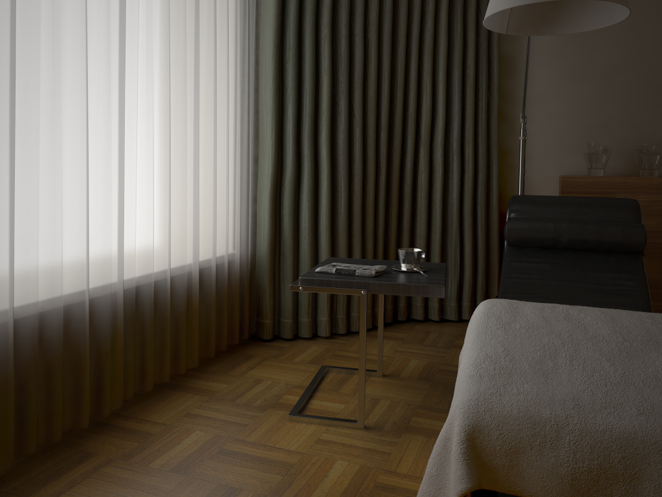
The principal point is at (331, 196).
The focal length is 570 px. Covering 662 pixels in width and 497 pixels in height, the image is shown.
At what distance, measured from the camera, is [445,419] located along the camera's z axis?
2.10m

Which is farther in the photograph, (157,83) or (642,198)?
(642,198)

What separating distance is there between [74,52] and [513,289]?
1894 millimetres

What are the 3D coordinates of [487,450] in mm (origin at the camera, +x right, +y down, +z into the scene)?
(358, 577, 1303)

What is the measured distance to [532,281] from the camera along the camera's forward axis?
7.97ft

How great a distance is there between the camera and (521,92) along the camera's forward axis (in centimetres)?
366

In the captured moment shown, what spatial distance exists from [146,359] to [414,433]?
1.04m

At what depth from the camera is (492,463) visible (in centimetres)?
130

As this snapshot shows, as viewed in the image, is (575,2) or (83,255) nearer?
(83,255)

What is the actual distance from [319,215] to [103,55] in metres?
1.43

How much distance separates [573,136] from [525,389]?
2.57 m

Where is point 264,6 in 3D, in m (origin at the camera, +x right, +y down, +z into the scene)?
(-0.34, -0.97, 2.91)

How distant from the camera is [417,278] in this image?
2065 mm

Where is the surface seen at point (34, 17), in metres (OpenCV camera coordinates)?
(-0.87, -0.53, 1.67)

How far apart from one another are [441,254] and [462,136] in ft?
2.36

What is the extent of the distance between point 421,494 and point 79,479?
0.99 meters

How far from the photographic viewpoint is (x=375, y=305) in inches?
129

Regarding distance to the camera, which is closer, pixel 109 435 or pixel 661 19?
pixel 109 435

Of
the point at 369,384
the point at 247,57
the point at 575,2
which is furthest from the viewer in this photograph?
the point at 247,57

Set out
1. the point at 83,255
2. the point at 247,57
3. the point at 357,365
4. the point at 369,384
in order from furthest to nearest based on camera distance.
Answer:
the point at 247,57 → the point at 357,365 → the point at 369,384 → the point at 83,255

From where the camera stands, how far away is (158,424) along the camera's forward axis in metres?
2.01

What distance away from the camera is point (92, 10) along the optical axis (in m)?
1.91

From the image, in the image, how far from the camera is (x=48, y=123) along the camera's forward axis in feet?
5.73
